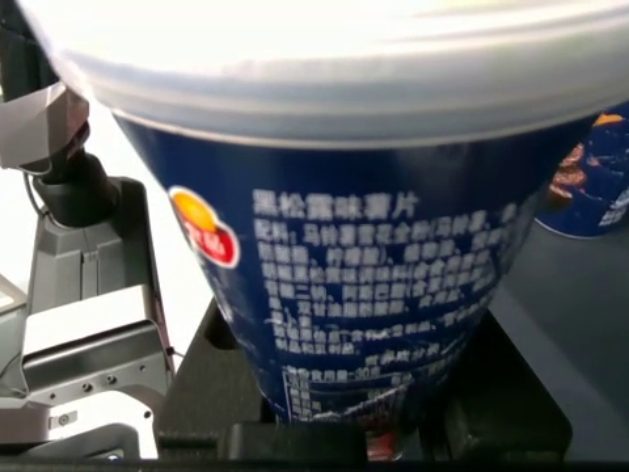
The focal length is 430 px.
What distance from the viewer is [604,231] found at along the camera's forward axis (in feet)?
1.025

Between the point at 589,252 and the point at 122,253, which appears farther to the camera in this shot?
the point at 122,253

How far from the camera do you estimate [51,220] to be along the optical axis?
1.781ft

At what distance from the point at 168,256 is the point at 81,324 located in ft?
0.418

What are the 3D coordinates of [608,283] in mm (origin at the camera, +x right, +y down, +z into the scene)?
(196, 32, 291)

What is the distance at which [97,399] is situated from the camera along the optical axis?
0.414 meters

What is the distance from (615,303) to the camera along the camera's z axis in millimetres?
283

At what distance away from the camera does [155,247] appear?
55.3 cm

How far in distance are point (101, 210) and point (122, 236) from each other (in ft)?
0.143

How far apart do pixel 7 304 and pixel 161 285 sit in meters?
1.282

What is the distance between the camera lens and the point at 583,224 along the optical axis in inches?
12.15

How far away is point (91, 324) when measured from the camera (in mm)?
457

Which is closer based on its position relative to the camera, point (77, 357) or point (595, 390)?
point (595, 390)

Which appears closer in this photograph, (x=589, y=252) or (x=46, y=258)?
(x=589, y=252)

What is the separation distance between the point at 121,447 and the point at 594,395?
0.379 metres

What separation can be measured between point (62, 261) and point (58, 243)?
0.099 feet

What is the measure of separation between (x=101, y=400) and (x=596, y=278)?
43.7cm

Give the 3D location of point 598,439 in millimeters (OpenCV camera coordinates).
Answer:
(154, 111, 237)

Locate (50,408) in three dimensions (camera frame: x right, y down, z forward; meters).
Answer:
(-0.260, 0.169, 0.409)

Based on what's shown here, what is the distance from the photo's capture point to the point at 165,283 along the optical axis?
1.705ft

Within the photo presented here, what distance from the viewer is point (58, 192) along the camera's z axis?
0.499 metres
